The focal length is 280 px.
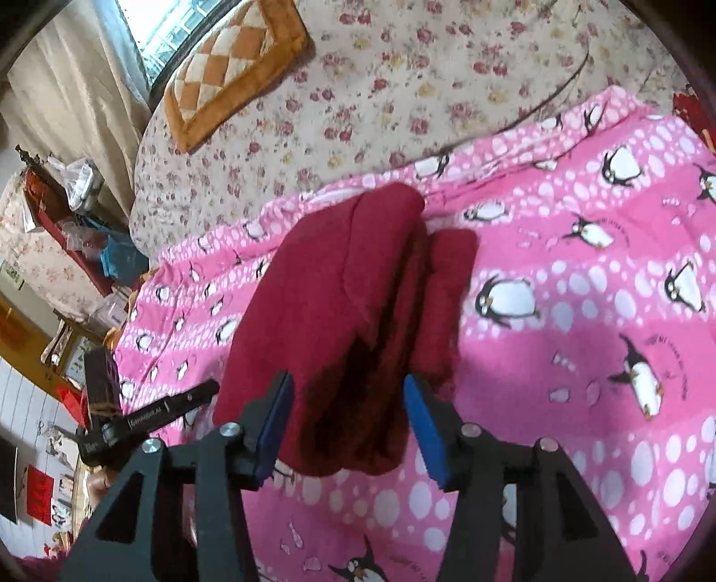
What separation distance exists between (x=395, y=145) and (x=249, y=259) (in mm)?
352

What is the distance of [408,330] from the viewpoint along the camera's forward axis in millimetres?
184

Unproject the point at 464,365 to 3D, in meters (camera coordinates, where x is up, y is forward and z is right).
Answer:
(-0.040, 0.169, 0.080)

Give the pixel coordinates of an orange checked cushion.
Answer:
(233, 67)

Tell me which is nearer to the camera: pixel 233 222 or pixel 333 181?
pixel 333 181

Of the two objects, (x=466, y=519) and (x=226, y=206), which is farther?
(x=226, y=206)

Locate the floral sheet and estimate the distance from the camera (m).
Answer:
(402, 90), 0.299 m

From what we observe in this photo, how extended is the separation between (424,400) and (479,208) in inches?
10.41

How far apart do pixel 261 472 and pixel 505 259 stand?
22.8 cm

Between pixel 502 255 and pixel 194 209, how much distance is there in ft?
2.27

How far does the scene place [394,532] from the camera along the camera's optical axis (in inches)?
4.85

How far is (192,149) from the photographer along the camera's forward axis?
48.8 cm

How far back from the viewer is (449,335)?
183 millimetres

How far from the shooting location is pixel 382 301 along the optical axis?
0.18 meters

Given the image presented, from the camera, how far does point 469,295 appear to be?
203 millimetres

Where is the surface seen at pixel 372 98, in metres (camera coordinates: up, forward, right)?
(0.313, 0.328, 0.040)

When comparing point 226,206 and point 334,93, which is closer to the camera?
point 334,93

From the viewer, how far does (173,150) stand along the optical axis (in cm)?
50.1

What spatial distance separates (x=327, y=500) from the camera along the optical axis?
0.16 m

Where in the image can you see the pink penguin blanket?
(581, 313)

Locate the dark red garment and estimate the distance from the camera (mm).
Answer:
(353, 313), 174 mm
